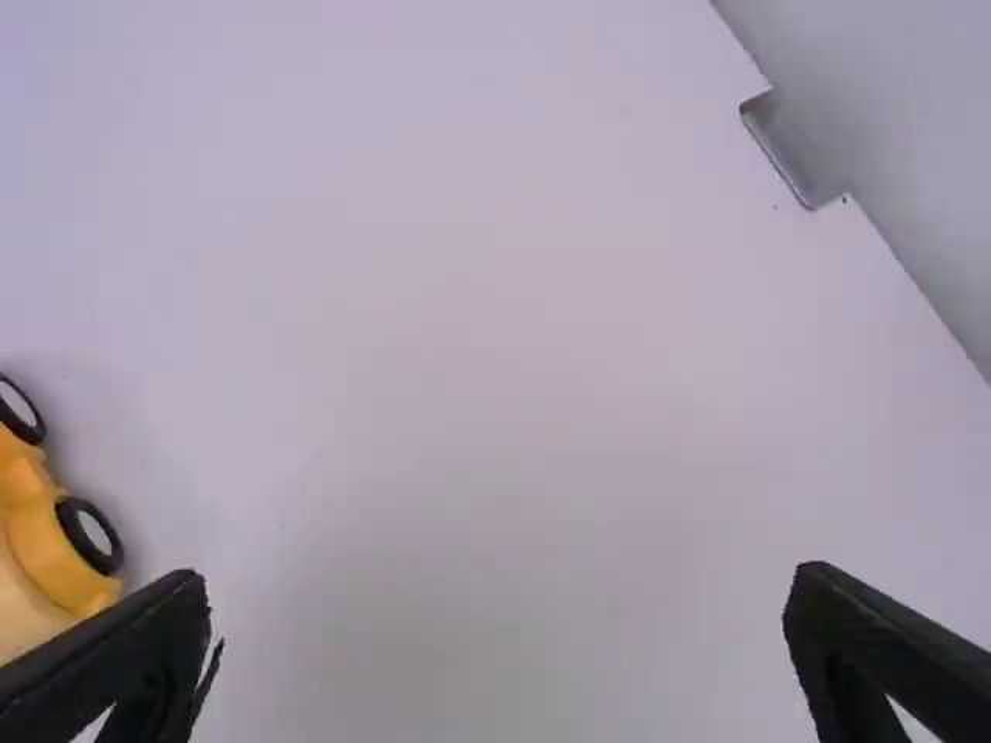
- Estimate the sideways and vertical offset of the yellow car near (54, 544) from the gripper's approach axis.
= left: 4.9 inches and down: 1.6 inches
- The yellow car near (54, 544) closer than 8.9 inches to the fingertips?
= yep
